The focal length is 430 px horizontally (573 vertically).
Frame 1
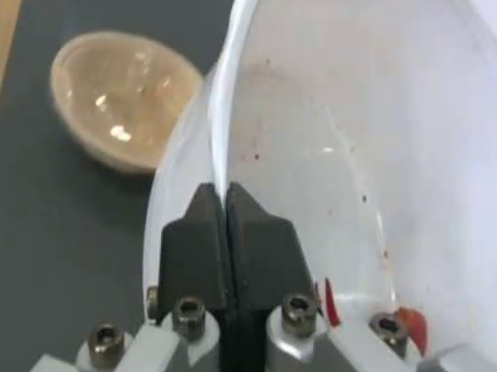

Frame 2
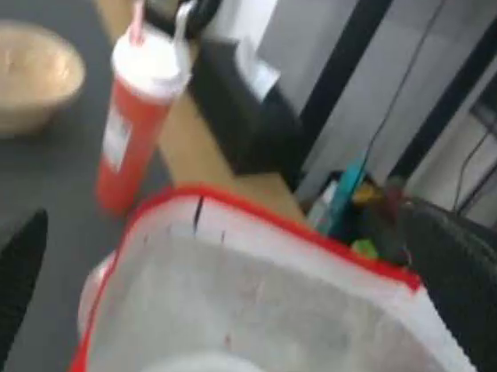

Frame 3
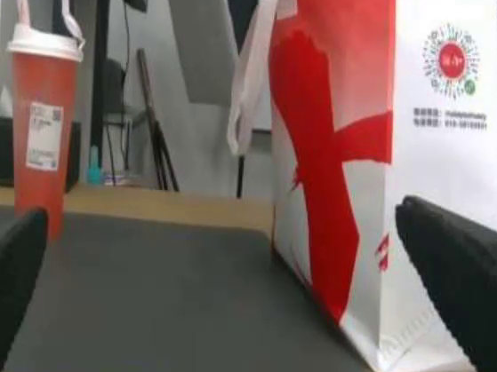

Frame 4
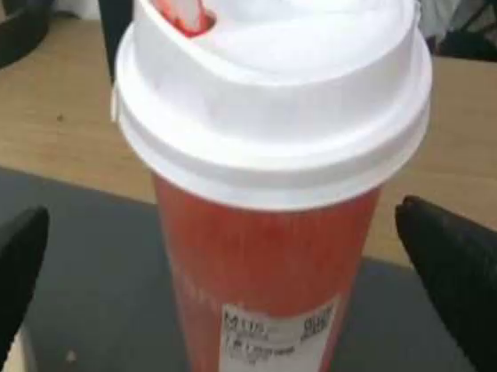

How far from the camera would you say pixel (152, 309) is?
29.5 centimetres
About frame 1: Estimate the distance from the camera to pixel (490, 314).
25.0 centimetres
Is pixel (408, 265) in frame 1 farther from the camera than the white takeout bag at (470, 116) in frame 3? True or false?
False
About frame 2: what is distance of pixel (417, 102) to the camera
124.4 centimetres
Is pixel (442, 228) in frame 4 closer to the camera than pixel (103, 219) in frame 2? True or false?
True
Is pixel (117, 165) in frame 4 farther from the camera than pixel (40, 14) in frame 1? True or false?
False
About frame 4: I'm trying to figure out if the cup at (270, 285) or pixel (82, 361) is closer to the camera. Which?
The cup at (270, 285)
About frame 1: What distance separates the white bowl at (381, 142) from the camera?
26.6 centimetres
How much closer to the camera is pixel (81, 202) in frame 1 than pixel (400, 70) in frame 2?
65.7 centimetres
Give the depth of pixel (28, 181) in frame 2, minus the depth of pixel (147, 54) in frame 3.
-240.7 centimetres
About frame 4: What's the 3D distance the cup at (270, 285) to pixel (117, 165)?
28.5 centimetres
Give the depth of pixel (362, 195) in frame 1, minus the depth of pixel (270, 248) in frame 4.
14.6 centimetres
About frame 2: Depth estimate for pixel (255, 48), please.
88.9 centimetres
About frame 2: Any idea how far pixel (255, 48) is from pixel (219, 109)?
16.1 centimetres
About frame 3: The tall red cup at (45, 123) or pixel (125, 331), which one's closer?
Pixel (125, 331)
